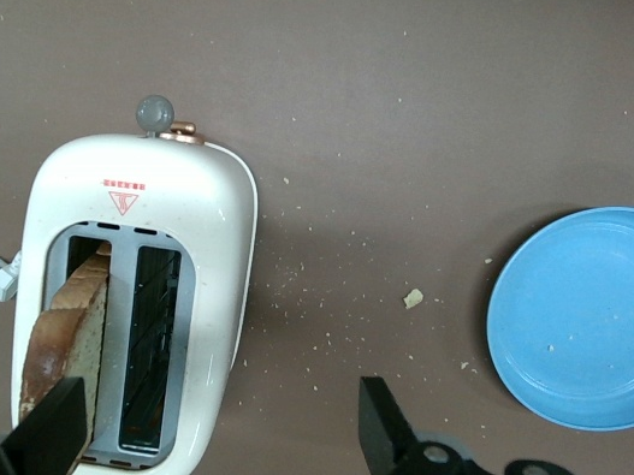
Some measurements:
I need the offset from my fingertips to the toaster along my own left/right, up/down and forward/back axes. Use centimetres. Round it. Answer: left 2, up 4, forward 10
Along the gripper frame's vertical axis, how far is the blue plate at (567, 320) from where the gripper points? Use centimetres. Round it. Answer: down 6
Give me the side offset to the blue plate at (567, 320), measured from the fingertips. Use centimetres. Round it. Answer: right 29
